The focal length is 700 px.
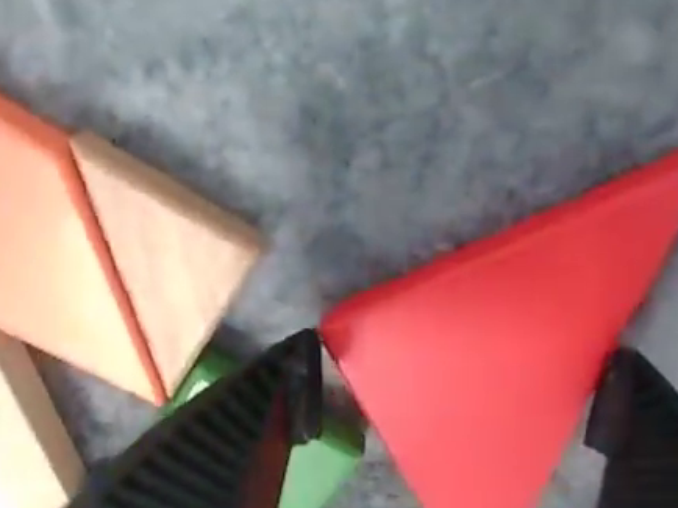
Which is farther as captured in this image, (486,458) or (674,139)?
(486,458)

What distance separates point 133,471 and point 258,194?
50 millimetres

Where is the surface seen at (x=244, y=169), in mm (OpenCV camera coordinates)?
(-16, -14, 121)

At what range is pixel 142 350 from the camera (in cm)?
12.8

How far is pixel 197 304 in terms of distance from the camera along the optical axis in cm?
12.4

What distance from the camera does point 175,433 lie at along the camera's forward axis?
9.9cm

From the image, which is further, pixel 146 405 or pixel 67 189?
pixel 146 405

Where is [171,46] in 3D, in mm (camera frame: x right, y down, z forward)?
(-27, -33, 114)

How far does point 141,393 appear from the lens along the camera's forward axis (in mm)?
131

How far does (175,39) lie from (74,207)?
3.2cm

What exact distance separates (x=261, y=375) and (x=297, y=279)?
22 mm

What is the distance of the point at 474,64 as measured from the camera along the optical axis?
11.0 centimetres

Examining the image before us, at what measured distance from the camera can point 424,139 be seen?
115 millimetres

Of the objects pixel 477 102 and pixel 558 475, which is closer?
pixel 477 102

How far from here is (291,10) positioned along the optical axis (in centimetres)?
11.0

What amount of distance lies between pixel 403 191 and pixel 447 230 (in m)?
0.010

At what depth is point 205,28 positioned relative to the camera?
0.112 metres

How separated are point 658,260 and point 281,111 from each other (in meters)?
0.067

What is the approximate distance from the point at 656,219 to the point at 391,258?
1.74 inches

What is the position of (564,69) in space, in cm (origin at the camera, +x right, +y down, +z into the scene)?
(3.5, -2.9, 10.8)

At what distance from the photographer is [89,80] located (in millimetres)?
117
